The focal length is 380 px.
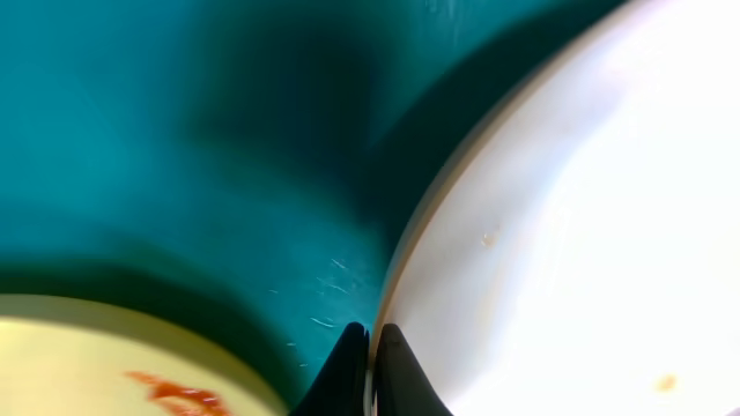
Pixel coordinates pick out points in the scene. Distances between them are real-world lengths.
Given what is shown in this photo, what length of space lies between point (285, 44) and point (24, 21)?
0.217 ft

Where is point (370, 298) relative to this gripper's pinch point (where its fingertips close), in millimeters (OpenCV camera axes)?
(1, -1, 42)

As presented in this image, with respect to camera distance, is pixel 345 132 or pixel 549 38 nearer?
pixel 549 38

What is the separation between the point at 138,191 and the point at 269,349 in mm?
74

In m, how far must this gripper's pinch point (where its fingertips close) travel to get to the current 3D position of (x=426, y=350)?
0.017

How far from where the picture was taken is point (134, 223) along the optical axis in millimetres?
120

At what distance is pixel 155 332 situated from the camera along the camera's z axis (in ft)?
0.434

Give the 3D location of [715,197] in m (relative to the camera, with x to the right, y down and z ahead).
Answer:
(0.087, -0.003, 0.094)

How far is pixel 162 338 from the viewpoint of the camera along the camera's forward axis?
0.132 meters

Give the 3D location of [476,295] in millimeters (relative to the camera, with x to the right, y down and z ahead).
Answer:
(27, 22, 95)

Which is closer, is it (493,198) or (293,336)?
(493,198)

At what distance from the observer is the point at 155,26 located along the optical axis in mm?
97

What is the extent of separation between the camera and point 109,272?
12.7 centimetres

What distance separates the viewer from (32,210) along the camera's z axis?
0.386 ft

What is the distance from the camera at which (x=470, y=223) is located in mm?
86

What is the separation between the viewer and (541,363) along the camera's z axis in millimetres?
110

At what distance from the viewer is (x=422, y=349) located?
0.101 m

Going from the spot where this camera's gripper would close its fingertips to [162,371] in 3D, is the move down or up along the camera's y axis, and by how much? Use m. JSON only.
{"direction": "down", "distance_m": 0.024}

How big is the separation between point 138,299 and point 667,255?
0.548 feet

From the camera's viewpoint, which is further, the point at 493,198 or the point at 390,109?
the point at 390,109

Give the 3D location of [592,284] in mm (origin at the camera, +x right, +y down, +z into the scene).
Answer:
(59, 20, 100)

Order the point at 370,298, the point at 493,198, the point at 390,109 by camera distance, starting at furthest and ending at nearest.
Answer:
the point at 370,298, the point at 390,109, the point at 493,198

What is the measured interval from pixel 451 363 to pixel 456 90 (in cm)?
7.5

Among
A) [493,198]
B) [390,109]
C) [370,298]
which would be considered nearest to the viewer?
[493,198]

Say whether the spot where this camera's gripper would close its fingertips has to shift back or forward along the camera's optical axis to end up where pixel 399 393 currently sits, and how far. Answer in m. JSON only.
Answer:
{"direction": "back", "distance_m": 0.035}

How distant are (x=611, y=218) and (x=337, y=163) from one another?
75mm

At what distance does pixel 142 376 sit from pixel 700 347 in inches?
7.41
